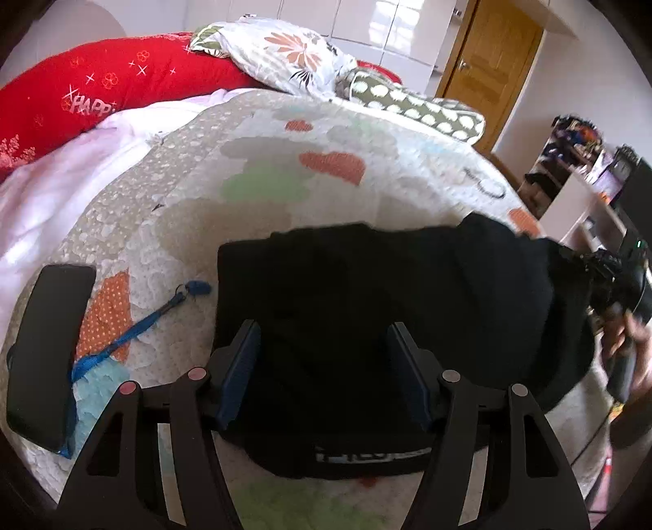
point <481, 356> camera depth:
141 millimeters
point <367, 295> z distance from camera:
156 millimeters
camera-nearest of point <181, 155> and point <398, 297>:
point <398, 297>
